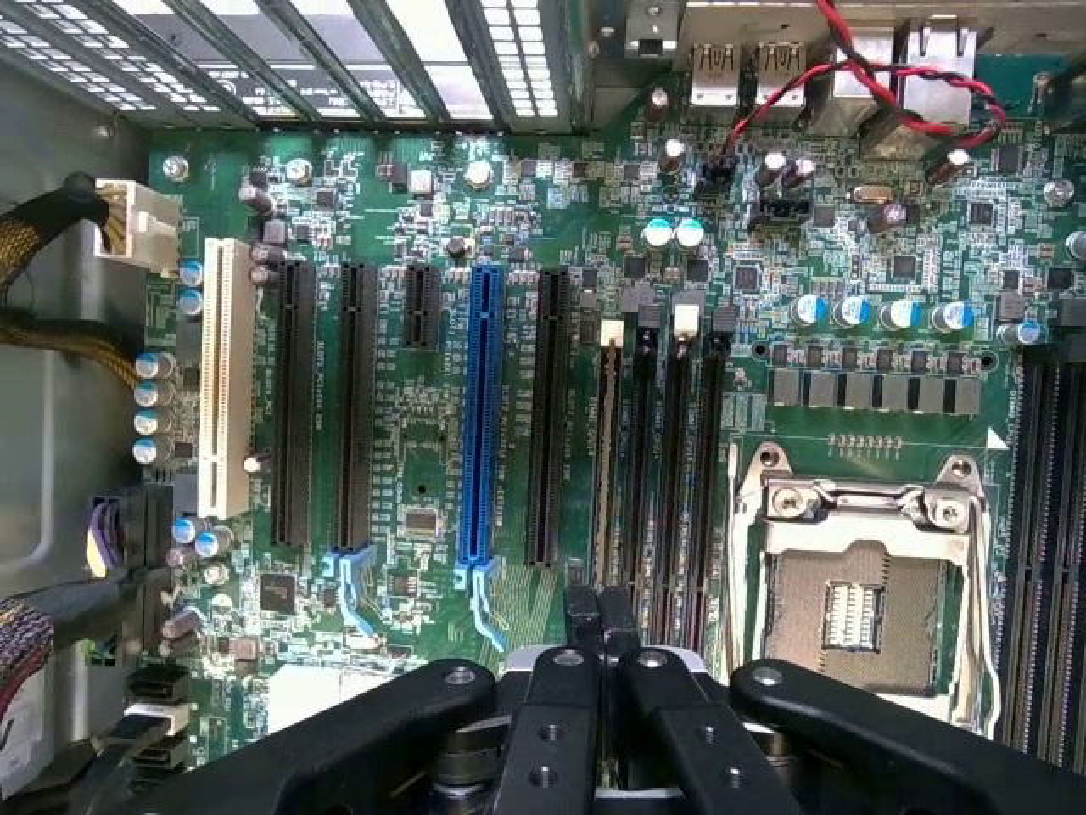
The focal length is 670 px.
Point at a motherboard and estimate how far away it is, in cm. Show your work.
Pixel: (481, 374)
Opposite edges: (138, 426), (1022, 396)
Apparent size = √((1022 − 138)² + (426 − 396)²) = 885 px
Actual size ≈ 27.2 cm
Depth = focal length × actual size / apparent size = 670 × 27.2 / 885 = 20.6 cm
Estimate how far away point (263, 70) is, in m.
0.174
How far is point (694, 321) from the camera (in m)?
0.185
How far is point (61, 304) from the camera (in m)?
0.195
